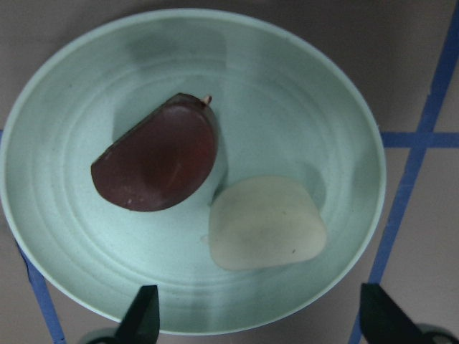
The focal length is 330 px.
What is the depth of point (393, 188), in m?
0.207
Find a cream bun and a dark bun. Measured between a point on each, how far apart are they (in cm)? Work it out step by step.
Cream bun: at (265, 223), depth ≈ 16.3 cm
Dark bun: at (158, 165), depth ≈ 14.5 cm
Gap across the image ≈ 5.6 cm
Depth gap = 16.3 - 14.5 = 1.8 cm
Distance = sqrt(gap across the image^2 + depth gap^2) = sqrt(5.6^2 + 1.8^2) = 5.9 cm
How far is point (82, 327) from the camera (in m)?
0.254
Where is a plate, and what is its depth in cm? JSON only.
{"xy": [287, 92], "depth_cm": 16.8}
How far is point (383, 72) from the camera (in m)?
0.171
